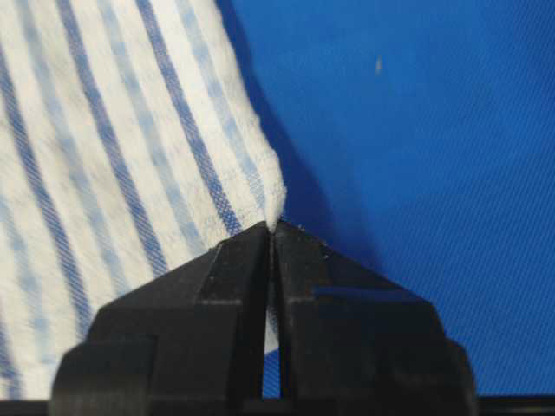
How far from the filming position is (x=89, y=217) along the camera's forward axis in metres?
0.176

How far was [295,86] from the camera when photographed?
0.634 feet

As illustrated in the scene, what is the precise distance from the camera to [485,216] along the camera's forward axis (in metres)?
0.183

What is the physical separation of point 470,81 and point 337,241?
7.2cm

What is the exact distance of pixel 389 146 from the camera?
189 mm

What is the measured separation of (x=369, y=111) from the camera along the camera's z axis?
19.1cm

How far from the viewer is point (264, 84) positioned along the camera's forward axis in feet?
0.635

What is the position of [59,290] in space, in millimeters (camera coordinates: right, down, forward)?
(-66, 23, 174)

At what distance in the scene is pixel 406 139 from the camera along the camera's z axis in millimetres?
189

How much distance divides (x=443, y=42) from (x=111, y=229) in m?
0.128

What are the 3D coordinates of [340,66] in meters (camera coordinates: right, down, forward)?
(0.023, -0.052, 0.195)

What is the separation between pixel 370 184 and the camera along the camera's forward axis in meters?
0.187

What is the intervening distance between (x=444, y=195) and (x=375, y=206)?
0.076 ft

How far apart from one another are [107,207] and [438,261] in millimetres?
107

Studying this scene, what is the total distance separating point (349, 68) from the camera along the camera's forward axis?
0.194 m

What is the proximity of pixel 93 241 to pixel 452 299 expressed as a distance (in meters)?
0.114

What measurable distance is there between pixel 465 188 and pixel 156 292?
0.128 meters

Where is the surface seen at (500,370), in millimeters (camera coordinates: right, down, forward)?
(69, 47, 172)
